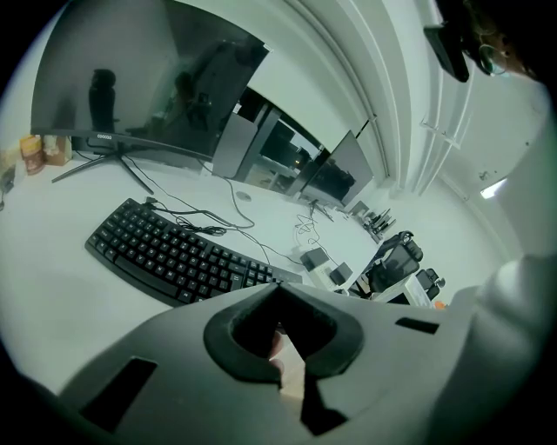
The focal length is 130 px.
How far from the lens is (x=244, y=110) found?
25.73 inches

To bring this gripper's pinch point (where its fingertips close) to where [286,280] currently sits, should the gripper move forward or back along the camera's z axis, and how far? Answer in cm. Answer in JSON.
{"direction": "forward", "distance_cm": 17.0}

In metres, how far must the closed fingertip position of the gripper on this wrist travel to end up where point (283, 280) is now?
0.182

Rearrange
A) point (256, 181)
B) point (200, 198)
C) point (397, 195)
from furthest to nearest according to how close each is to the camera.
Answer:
point (397, 195), point (256, 181), point (200, 198)

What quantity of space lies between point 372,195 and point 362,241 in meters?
1.902

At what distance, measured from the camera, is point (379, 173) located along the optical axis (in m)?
1.896

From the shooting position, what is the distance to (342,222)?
112.8cm

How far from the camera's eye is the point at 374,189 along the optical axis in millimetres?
2278

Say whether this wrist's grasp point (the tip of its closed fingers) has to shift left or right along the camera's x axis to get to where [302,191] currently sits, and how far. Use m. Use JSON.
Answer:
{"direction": "right", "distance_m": 0.117}

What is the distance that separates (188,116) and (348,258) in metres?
0.849

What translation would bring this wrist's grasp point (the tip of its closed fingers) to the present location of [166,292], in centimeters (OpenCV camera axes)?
(-17.1, 5.4, 3.6)

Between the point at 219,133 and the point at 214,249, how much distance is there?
11.82 inches

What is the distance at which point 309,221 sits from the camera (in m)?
0.699

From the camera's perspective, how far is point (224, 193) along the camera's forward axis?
0.458m

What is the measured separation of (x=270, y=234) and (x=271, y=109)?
2.425 feet

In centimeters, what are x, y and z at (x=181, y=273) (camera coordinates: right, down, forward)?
(-15.2, 8.5, 17.5)

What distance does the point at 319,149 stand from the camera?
101.9 cm

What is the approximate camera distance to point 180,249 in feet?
0.649

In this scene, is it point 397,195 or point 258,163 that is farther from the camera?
point 397,195

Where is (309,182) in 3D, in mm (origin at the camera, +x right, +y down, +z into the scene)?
(153, -182, 600)

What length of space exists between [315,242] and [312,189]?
0.272 m

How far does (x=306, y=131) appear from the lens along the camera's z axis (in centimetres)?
83.5

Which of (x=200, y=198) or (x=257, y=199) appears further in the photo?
(x=257, y=199)

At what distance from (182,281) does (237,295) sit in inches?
6.10

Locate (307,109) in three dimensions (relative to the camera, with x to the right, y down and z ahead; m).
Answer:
(0.197, -0.719, 0.688)

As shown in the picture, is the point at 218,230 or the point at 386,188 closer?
the point at 218,230

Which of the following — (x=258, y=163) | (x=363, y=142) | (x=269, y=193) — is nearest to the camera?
(x=269, y=193)
